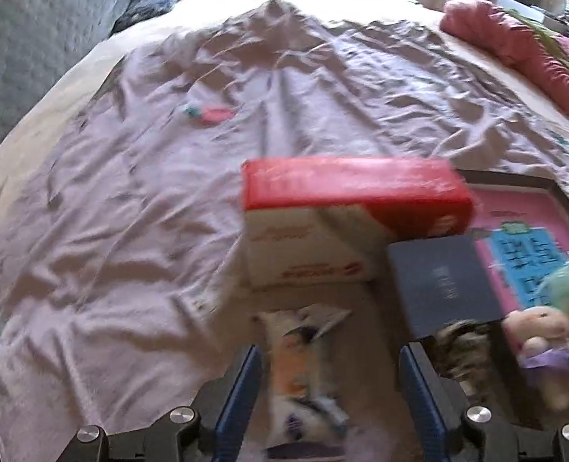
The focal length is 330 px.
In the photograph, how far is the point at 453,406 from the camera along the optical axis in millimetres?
69

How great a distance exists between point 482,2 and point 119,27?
51.85 inches

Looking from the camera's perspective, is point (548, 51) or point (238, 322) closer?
point (238, 322)

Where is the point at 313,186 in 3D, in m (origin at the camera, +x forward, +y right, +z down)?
(0.231, 0.020, -0.031)

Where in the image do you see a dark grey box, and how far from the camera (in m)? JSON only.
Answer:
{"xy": [445, 287], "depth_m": 0.203}

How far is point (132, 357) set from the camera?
0.703ft

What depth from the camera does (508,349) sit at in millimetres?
193

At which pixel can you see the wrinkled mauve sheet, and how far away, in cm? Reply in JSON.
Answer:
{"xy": [147, 212], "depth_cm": 31.3}

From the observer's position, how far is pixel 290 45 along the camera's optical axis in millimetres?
604

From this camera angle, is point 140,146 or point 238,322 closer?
point 238,322

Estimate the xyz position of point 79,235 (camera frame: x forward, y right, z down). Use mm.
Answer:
(291, -209, -1)

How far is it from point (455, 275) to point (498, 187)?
8.68 inches

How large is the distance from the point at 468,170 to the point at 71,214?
440mm

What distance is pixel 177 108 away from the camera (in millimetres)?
448

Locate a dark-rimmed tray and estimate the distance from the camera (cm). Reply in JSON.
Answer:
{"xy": [542, 182], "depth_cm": 34.8}

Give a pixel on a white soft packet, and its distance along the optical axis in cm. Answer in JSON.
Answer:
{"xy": [299, 374], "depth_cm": 19.9}

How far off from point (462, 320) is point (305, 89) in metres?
0.418

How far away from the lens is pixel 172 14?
0.985m

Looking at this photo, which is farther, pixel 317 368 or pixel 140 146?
pixel 140 146

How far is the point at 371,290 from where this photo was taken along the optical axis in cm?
26.4

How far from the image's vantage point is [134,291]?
26.1 centimetres
